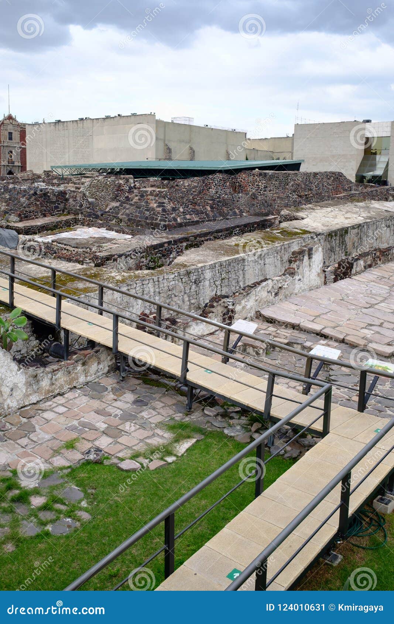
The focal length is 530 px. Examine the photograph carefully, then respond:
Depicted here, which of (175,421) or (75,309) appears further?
(75,309)

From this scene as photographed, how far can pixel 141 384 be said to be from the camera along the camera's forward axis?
715 cm

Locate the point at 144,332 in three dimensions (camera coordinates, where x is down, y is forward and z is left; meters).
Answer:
(0.30, 7.82, 0.77)

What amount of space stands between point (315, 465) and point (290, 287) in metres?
8.11

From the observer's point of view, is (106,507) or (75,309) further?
(75,309)

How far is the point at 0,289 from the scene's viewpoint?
29.0ft

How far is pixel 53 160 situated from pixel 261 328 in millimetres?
32739

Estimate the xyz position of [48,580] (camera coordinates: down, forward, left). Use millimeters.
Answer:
(1921, 3820, 1057)

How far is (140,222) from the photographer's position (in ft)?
47.8

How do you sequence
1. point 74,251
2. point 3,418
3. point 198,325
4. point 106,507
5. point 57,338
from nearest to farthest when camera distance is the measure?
point 106,507, point 3,418, point 57,338, point 198,325, point 74,251

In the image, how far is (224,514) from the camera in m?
4.58

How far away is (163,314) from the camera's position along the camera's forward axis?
32.4ft

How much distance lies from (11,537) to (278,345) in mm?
3477

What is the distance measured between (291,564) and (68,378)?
4.08 meters

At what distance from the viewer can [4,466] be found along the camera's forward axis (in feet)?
17.0

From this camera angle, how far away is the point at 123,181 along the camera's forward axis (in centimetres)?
1703

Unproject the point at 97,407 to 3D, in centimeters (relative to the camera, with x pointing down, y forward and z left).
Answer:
(116, 648, 120)

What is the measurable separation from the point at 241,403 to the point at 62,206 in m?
12.2

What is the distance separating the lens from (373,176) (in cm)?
3844

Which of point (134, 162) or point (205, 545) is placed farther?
point (134, 162)

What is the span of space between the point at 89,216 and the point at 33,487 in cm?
1168

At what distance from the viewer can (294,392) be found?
631cm

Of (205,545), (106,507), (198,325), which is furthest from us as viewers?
(198,325)
